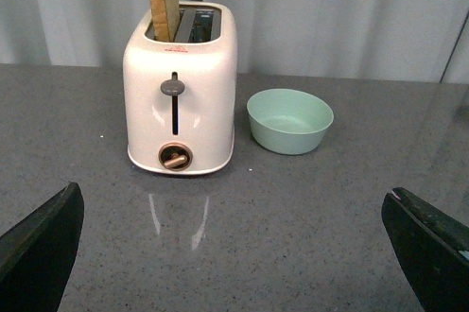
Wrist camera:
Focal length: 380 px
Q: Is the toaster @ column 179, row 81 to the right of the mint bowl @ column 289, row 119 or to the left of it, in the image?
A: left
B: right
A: A
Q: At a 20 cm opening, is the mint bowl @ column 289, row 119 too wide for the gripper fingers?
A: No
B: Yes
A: A
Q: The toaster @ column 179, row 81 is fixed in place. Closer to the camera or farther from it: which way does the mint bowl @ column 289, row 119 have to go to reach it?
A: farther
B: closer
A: B
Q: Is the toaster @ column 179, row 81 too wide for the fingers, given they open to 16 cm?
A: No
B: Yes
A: A
